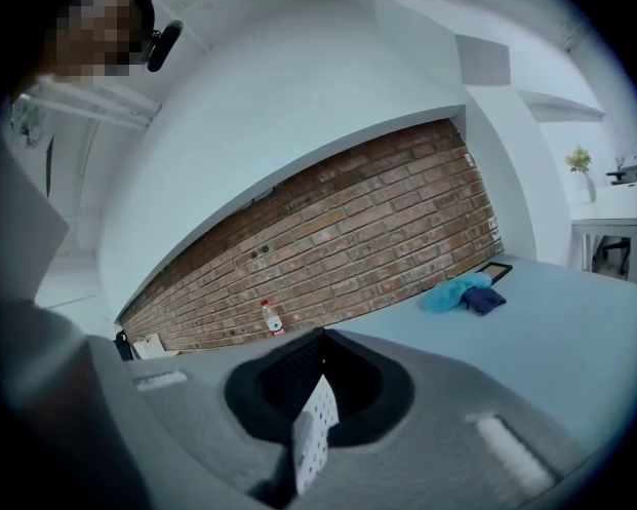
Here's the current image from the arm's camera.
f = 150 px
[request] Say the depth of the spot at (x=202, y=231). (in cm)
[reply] Roughly 69.7 centimetres from the viewpoint.
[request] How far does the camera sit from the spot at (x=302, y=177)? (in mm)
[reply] Somewhere near 631 millimetres.
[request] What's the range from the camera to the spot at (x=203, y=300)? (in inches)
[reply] About 33.3 inches from the camera.
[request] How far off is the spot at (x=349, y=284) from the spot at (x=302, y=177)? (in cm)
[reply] Best guess: 50.8 centimetres.
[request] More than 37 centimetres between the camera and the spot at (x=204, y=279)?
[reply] Yes
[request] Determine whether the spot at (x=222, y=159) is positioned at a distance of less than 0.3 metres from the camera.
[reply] No
